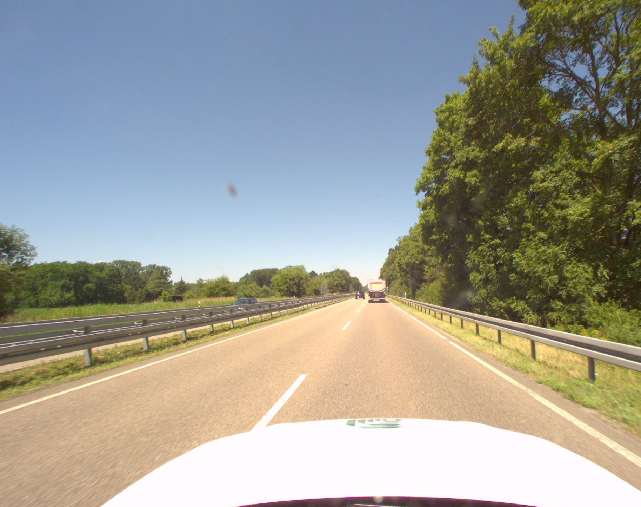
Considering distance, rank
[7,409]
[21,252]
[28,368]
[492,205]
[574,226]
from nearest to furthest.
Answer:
[7,409] → [28,368] → [574,226] → [492,205] → [21,252]

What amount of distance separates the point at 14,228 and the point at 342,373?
31878 mm

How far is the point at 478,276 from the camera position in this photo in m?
17.5

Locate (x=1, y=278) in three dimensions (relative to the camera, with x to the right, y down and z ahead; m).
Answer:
(-20.92, 1.83, 26.10)

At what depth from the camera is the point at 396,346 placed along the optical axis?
30.3 feet

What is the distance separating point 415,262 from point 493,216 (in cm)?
3285

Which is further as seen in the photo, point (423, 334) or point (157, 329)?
point (423, 334)

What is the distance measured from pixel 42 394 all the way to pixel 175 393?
2.21 metres

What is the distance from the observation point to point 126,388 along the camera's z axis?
601 centimetres

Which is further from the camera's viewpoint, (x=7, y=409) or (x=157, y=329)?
(x=157, y=329)

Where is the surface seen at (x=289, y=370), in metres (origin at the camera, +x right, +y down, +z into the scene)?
(-0.57, 2.30, 6.75)

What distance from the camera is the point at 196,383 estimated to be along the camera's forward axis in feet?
19.9

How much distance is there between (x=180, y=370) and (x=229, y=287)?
196 ft

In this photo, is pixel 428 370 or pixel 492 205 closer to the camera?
pixel 428 370

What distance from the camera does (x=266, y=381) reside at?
19.5 feet

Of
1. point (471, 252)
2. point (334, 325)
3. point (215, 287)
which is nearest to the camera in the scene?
point (334, 325)

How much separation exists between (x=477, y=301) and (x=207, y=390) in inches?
603

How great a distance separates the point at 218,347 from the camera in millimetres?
10342

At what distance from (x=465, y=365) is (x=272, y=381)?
3.82 meters

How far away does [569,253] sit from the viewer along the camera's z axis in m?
10.1

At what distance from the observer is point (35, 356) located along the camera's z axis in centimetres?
707

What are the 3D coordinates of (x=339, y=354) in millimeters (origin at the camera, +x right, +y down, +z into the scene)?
(524, 2477, 8278)

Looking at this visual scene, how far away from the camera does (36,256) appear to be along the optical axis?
1139 inches
